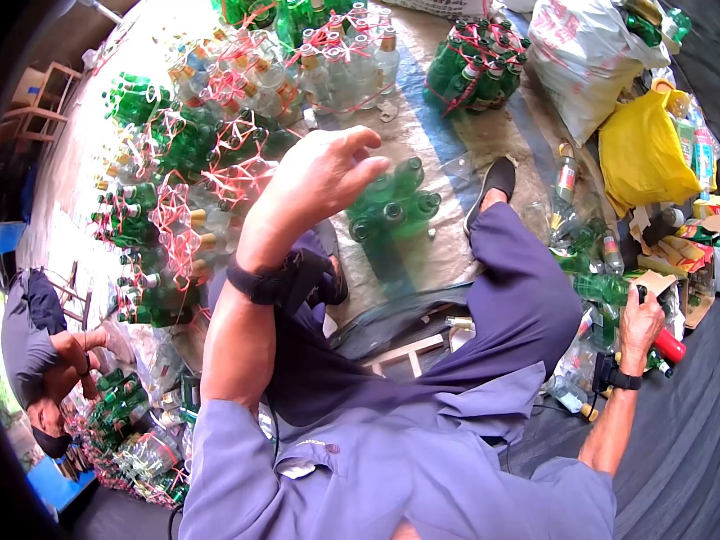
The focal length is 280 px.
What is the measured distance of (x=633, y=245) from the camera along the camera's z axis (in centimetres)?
64.2

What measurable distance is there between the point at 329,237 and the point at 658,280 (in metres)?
0.991

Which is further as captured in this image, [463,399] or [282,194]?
[463,399]

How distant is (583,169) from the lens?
643mm

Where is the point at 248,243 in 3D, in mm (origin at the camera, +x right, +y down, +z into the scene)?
(-101, -23, 237)

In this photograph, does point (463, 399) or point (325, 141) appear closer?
point (325, 141)

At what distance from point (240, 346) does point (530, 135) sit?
2.977 ft

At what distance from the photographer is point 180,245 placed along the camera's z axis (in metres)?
0.543

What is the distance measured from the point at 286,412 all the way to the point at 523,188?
0.820 metres

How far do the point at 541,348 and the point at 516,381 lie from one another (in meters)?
0.061

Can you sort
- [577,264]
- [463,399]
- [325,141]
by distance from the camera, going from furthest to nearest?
[577,264], [463,399], [325,141]

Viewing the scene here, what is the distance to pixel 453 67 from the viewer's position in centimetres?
51.4

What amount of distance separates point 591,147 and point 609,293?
551 millimetres

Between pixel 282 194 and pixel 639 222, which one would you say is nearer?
pixel 282 194

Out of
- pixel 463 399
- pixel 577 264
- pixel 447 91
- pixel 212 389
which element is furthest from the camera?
pixel 577 264

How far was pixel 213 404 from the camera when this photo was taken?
9.80 inches

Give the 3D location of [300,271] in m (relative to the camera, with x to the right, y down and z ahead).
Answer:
(-0.061, 0.002, 0.279)

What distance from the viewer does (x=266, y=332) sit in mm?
271

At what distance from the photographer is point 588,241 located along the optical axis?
581mm

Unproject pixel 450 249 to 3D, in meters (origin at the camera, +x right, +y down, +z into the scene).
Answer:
(0.250, -0.058, 0.745)

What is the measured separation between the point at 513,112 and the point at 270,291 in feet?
2.818

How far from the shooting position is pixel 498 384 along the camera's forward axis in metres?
0.341

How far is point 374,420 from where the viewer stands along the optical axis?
1.229 ft
